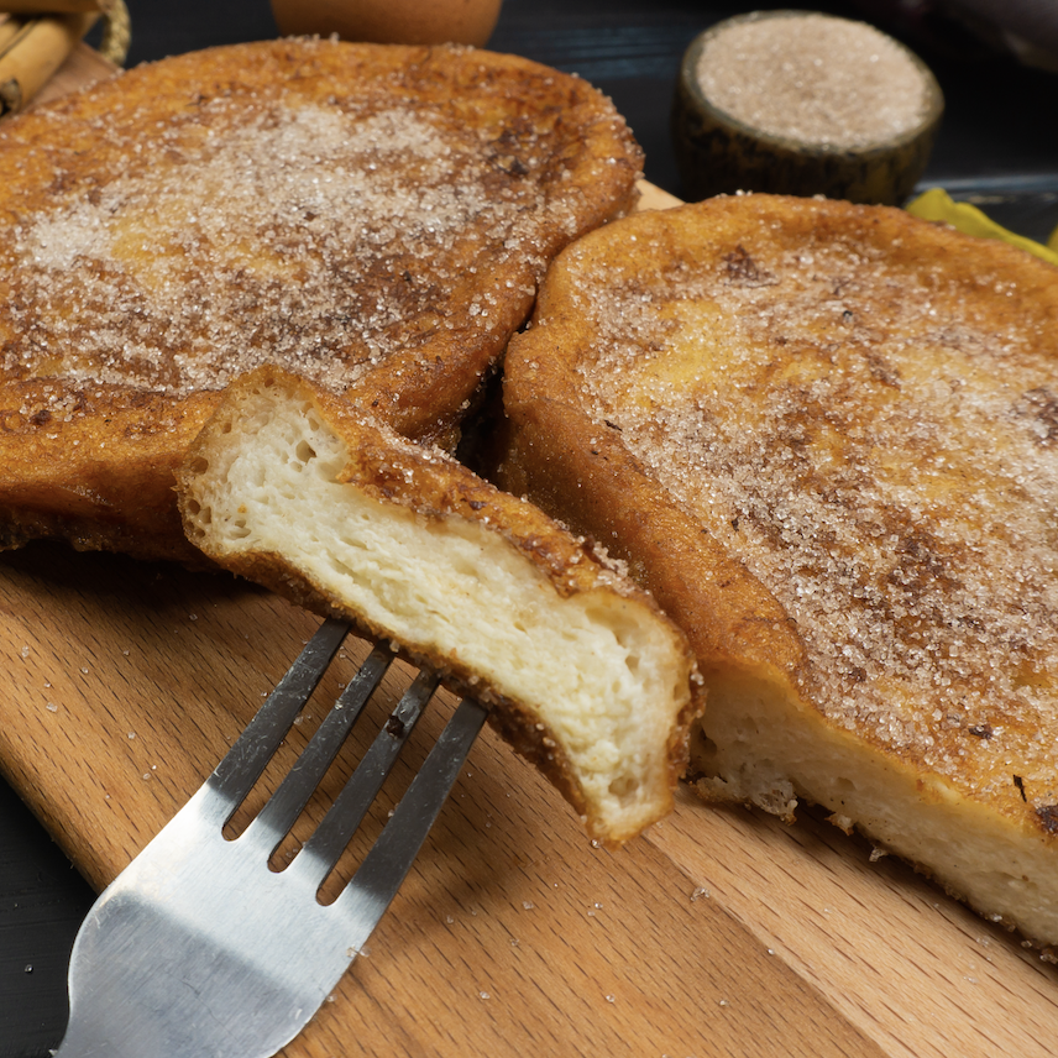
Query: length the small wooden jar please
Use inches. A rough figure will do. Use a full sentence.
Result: Along its longest axis, the small wooden jar measures 2 in.
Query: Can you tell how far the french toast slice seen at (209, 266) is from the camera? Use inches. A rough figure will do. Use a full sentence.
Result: The french toast slice seen at (209, 266) has a depth from the camera of 11 in.
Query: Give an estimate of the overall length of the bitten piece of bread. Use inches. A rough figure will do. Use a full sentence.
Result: The actual length of the bitten piece of bread is close to 3 in.
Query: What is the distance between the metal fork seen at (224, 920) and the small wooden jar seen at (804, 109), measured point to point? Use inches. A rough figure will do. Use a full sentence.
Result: The metal fork seen at (224, 920) and the small wooden jar seen at (804, 109) are 7 in apart.
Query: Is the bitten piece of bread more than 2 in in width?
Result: no
